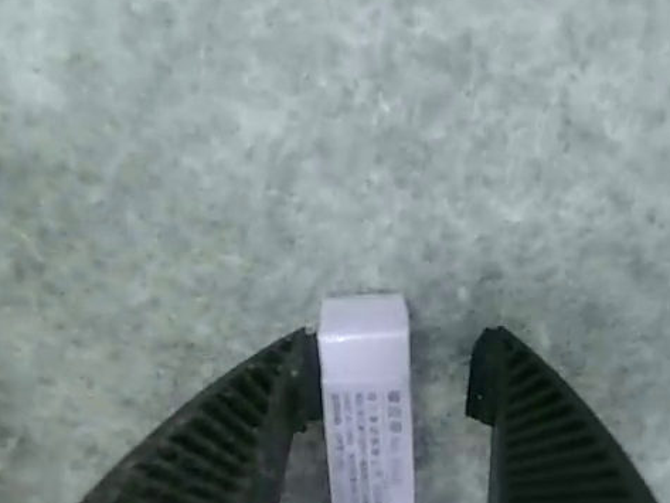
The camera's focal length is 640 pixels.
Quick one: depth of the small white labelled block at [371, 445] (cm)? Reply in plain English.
12 centimetres.

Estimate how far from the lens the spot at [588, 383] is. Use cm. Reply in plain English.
Its depth is about 12 centimetres.

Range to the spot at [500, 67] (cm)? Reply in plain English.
10 centimetres from the camera.

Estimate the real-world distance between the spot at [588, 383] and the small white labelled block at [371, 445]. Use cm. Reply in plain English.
About 4 centimetres.

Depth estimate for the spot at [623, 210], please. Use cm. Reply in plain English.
Close to 11 centimetres.

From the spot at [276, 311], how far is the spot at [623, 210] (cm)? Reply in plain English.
Best guess: 6 centimetres.

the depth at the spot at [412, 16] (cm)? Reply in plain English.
Close to 10 centimetres.

